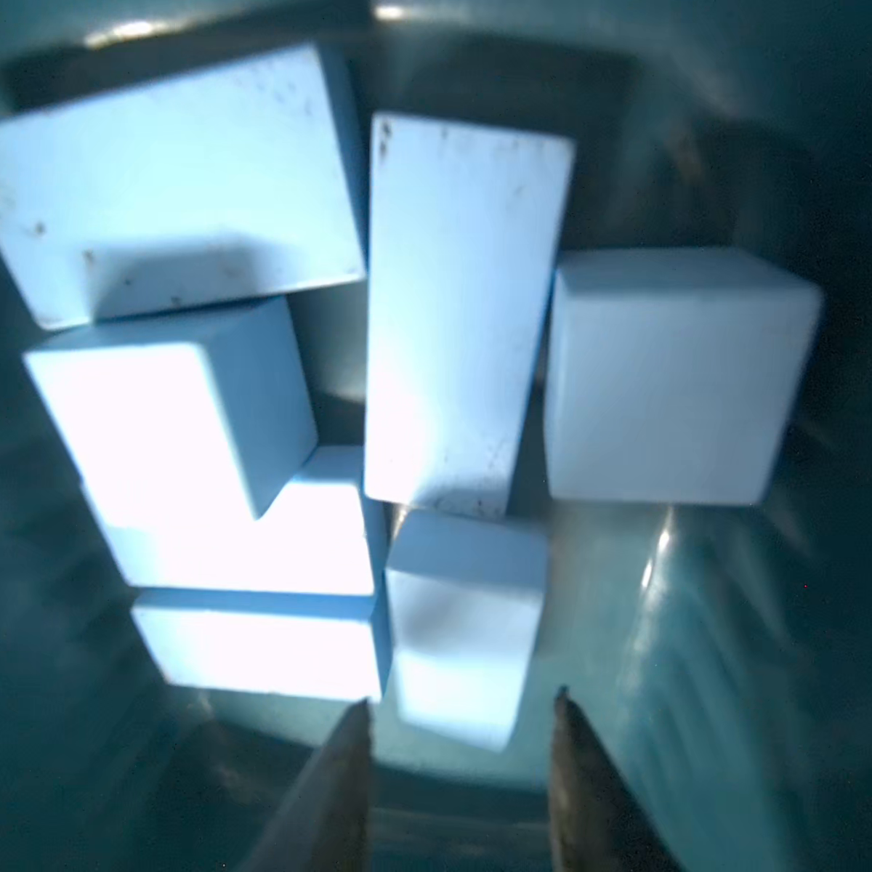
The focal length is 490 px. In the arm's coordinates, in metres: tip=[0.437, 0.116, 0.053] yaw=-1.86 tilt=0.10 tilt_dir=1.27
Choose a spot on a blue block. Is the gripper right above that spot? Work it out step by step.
Blue block: pixel (176, 401)
Where the gripper would land: (460, 685)
Offset right in the image ≈ -0.042 m
Offset up in the image ≈ 0.061 m
Image right, in the arm's axes = (cos(yaw), sin(yaw)) = (cos(-1.86), sin(-1.86)) = (-0.285, -0.958)
Image up, in the arm's axes = (-sin(yaw), cos(yaw)) = (0.958, -0.285)
Move = offset right * image right + offset up * image up = -0.042 * (-0.285, -0.958) + 0.061 * (0.958, -0.285) = (0.070, 0.023) m
New position = tip + move = (0.437, 0.116) + (0.070, 0.023) = (0.507, 0.139) m
Distance to move = sqrt(0.070^2 + 0.023^2) = 0.074 m
Lined up (within 0.02 m)? 0.074 >= 0.02, so no
